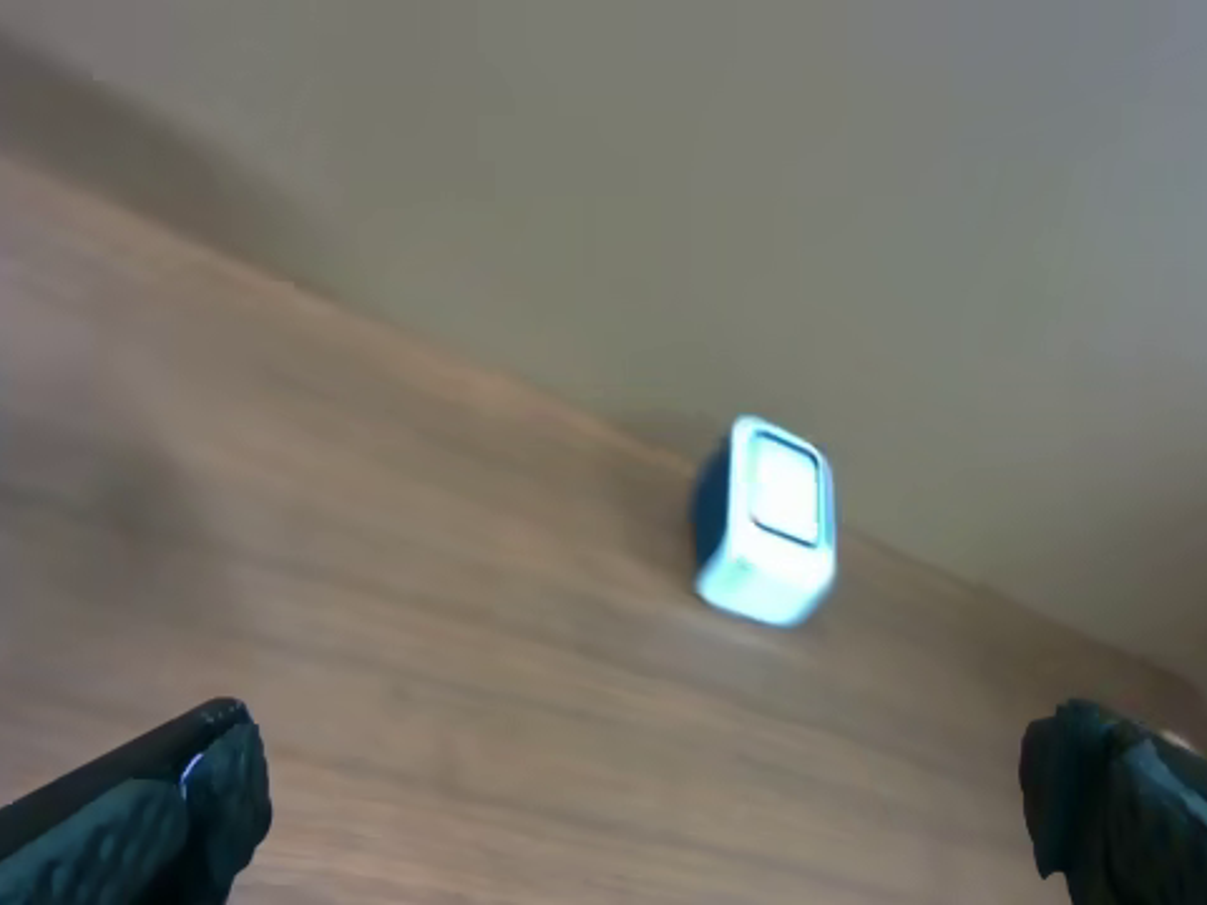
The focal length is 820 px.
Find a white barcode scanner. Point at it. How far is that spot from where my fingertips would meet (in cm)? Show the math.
Where the fingertips would meet: at (650, 743), depth ≈ 9.5 cm
White barcode scanner: at (765, 488), depth ≈ 57.8 cm
Forward = object depth - fingertip depth = 57.8 - 9.5 = 48.3 cm
Right of the fingertips ≈ 7.6 cm
Down from the fingertips ≈ -1.0 cm
Straight-line distance = sqrt(forward^2 + right^2 + down^2) = sqrt(48.3^2 + 7.6^2 + (-1.0)^2) = 48.9 cm
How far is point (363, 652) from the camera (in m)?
0.405
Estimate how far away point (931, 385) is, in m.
0.655
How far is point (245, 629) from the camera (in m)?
0.380
